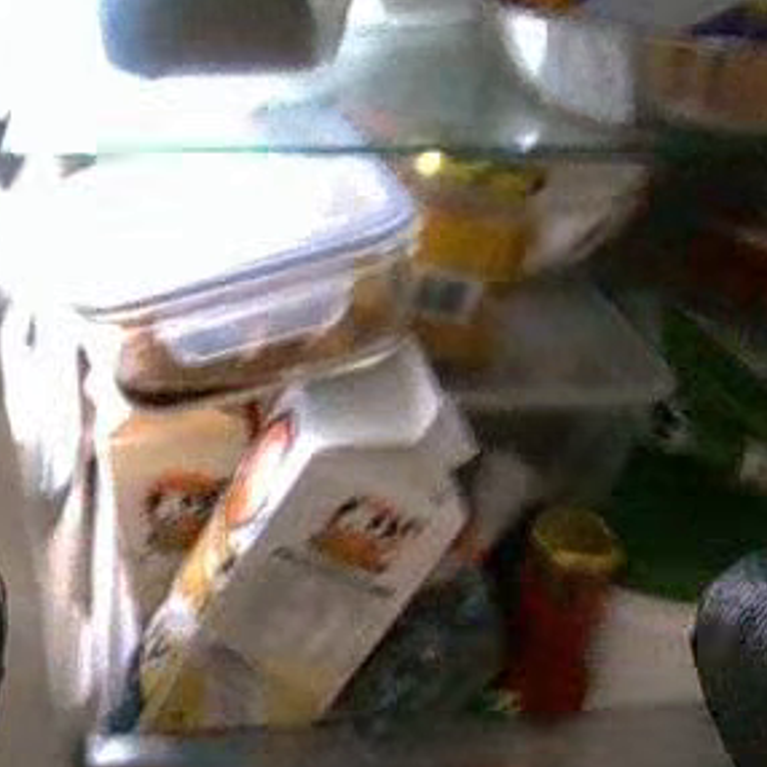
> What width must the gripper clear to close on the white carton near x=336, y=518?
About 3.4 inches, judging by the image.
> From end to end, how long is the white carton near x=336, y=518?
Maybe 7.0 inches.
